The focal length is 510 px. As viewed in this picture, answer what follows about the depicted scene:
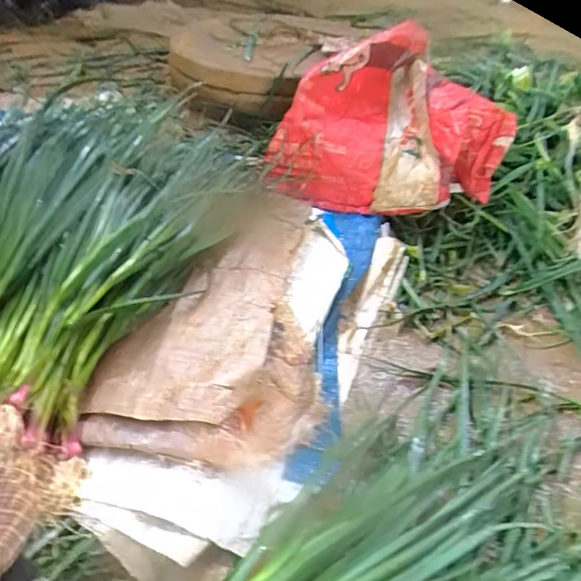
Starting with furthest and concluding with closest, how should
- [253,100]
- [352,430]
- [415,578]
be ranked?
1. [253,100]
2. [352,430]
3. [415,578]

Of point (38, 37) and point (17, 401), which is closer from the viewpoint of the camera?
point (17, 401)

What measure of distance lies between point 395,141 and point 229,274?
38.5cm

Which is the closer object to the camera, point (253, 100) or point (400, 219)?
point (400, 219)

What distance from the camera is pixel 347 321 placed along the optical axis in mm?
754

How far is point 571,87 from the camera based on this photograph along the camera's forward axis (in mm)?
915

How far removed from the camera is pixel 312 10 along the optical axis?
62.16 inches

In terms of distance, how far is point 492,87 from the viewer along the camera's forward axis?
0.956 metres

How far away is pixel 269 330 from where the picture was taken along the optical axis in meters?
0.631

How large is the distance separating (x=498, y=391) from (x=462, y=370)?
0.172ft

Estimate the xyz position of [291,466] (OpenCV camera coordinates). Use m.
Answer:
(0.001, 0.201, 0.581)

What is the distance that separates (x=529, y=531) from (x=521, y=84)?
658 millimetres

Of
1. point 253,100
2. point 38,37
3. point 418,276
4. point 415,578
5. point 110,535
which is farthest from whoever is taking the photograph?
point 38,37

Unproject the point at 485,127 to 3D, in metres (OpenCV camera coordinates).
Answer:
(0.309, -0.258, 0.806)

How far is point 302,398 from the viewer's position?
62.9cm

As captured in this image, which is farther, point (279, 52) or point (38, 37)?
point (38, 37)

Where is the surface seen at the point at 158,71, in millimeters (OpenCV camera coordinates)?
(-344, -570, 1323)

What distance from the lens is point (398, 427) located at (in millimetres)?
640

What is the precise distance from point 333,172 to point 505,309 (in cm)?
36.1

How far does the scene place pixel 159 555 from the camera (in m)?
0.493

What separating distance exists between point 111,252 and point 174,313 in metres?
0.110

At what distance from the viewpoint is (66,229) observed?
2.269 feet

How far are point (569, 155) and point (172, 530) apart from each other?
79.2 centimetres
